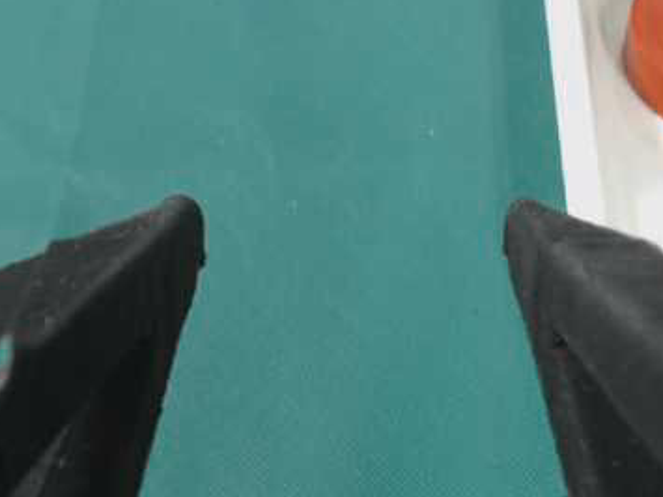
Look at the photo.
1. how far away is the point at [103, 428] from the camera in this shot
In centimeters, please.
12.8 cm.
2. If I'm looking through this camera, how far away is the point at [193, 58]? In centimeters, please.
42.2 cm.
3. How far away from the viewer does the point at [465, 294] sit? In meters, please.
0.360 m.
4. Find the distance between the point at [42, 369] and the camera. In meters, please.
0.098 m.
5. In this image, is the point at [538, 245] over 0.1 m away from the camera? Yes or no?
Yes.
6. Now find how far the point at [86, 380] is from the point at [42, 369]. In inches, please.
0.5 in.
